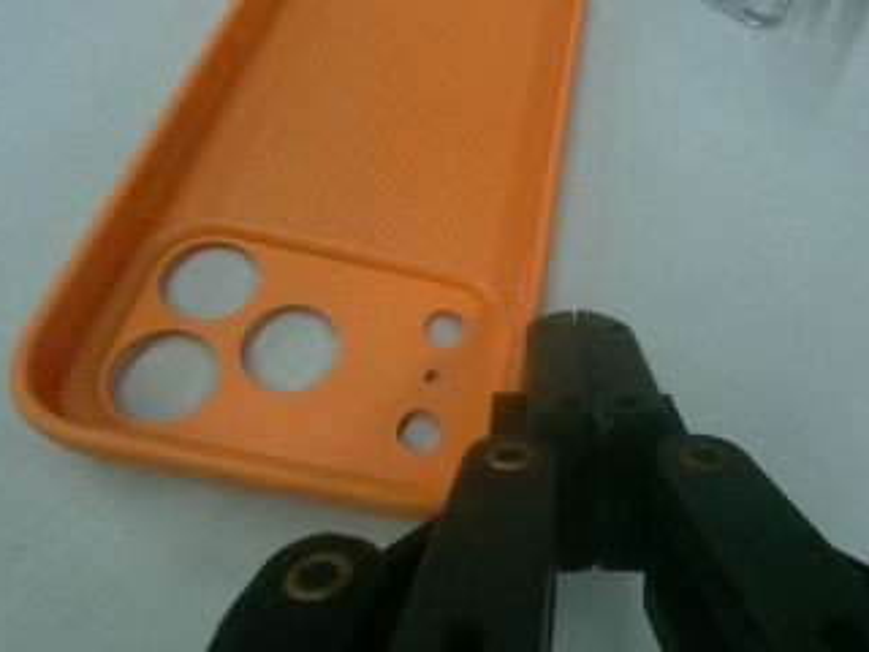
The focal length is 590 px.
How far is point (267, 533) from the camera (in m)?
0.09
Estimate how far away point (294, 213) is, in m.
0.12
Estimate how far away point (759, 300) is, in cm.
13.3
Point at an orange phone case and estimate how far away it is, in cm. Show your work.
Pixel: (348, 156)
Edge pixels: (119, 186), (543, 267)
Size in the image = sqrt((543 - 119)^2 + (267 - 186)^2) = 432 px
Real size ≈ 8.1 cm
Distance = focal length * real size / size in the image = 590 * 8.1 / 432 = 11.1 cm
